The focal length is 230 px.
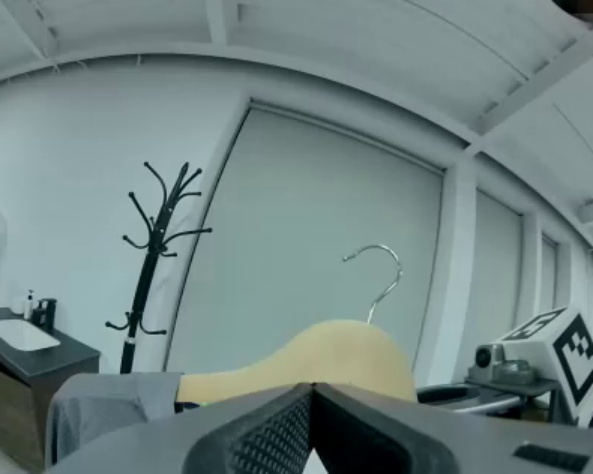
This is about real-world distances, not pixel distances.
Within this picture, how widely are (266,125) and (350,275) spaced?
1205 millimetres

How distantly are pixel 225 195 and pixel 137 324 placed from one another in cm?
91.3

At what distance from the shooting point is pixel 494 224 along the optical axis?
160.5cm

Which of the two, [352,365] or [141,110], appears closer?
[352,365]

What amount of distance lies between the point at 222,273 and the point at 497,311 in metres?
2.138

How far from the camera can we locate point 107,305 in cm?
103.0

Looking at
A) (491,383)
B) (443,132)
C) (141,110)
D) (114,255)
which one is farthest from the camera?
(443,132)

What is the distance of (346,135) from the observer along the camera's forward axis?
5.371ft

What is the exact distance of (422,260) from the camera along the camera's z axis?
1465mm

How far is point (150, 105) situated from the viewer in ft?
4.484

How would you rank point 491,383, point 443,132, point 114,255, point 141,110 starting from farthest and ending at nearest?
point 443,132, point 141,110, point 114,255, point 491,383

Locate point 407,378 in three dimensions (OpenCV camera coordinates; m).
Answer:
(0.080, 0.100, 0.131)

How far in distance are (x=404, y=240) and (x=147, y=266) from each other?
1.505 meters

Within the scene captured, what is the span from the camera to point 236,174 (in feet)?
4.855

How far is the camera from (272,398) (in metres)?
0.081

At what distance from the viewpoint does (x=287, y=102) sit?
1562 millimetres

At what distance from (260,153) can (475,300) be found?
1.917 metres

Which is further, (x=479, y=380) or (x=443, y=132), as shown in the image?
(x=443, y=132)

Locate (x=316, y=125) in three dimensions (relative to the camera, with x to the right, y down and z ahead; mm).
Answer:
(135, -827, 1628)

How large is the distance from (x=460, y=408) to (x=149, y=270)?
1021 mm

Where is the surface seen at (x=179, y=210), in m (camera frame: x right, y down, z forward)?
(-0.636, -0.157, 1.187)

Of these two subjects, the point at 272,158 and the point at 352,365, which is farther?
the point at 272,158

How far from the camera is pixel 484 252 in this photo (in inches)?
59.74
